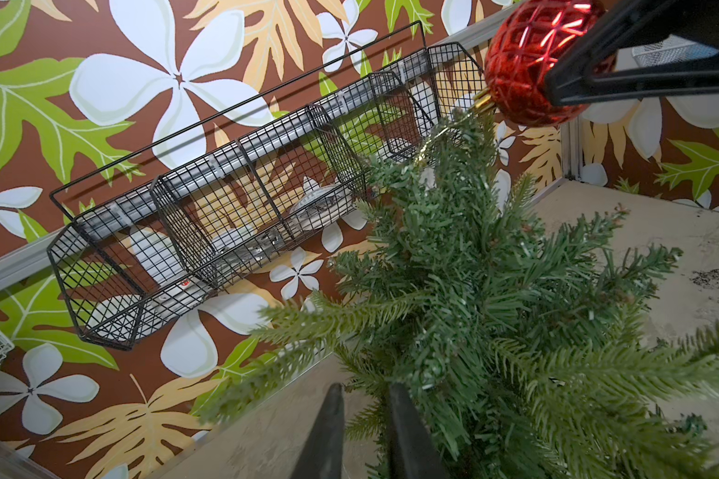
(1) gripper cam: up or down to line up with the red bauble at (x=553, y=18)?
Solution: up
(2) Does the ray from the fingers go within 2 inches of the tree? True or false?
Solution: False.
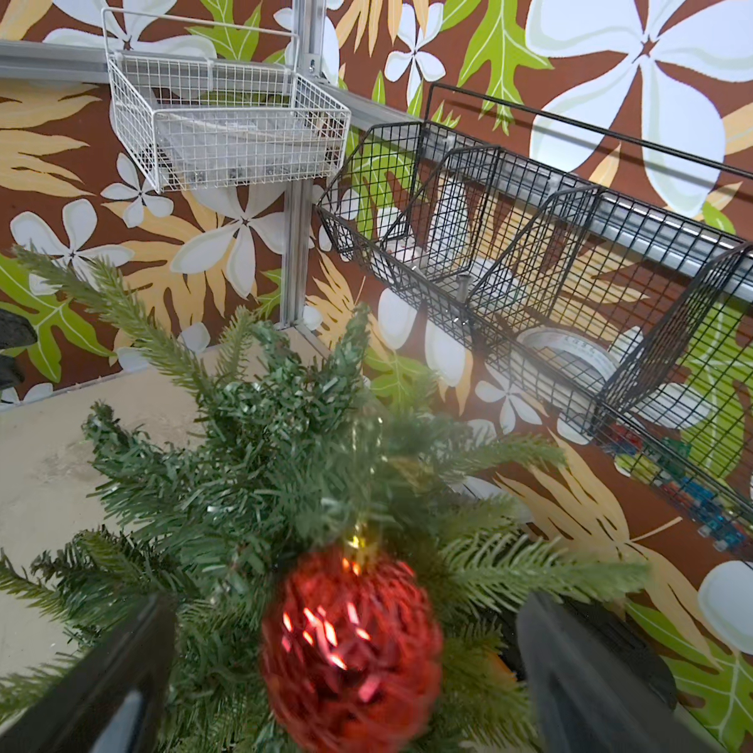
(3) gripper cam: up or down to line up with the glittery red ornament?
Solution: down
